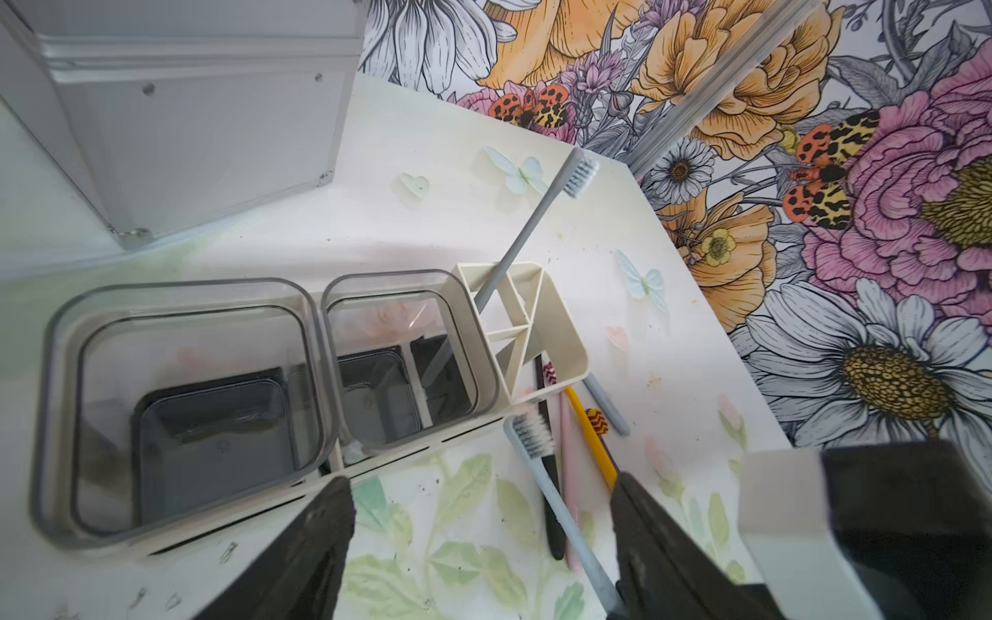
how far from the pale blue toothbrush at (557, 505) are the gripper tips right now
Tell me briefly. Around 3.4 inches, I'd say.
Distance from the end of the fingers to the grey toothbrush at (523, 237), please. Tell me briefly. Around 5.3 inches to the grey toothbrush at (523, 237).
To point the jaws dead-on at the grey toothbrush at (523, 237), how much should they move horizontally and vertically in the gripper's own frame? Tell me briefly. Move the gripper 0.8 inches right and 1.1 inches up.
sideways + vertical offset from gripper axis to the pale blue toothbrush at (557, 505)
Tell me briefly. Move the gripper 1.3 inches right and 2.6 inches down.
